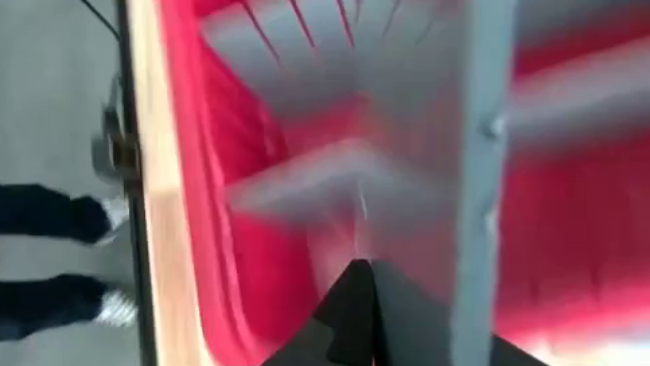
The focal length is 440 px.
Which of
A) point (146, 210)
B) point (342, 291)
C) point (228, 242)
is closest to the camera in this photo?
point (342, 291)

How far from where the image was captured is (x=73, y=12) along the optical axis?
1.550m

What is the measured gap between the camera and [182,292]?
48.3 cm

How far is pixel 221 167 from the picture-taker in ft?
0.930

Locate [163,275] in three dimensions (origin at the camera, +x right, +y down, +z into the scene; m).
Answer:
(-0.183, 0.105, 0.491)

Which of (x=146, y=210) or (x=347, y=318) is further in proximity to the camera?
(x=146, y=210)

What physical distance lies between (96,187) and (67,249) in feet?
0.695

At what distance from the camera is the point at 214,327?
26.0 centimetres

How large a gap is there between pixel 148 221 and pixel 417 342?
1.626 feet

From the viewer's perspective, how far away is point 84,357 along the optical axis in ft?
4.155

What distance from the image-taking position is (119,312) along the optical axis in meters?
1.236

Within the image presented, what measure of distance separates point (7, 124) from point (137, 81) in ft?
4.216

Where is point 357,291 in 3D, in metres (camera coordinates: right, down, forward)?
(0.006, 0.022, 0.085)

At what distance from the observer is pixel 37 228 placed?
3.534ft

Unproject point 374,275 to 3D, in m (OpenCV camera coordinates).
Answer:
(0.011, 0.020, 0.095)

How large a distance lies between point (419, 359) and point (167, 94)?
1.737ft

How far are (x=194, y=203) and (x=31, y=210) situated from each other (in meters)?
1.000

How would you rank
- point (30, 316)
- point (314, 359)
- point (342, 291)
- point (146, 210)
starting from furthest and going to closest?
1. point (30, 316)
2. point (146, 210)
3. point (342, 291)
4. point (314, 359)

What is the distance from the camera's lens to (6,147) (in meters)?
1.487

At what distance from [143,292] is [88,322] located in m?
0.878

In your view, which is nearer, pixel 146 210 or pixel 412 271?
pixel 412 271

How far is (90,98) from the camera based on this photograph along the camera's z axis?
1459 millimetres

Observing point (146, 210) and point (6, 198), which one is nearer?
point (146, 210)
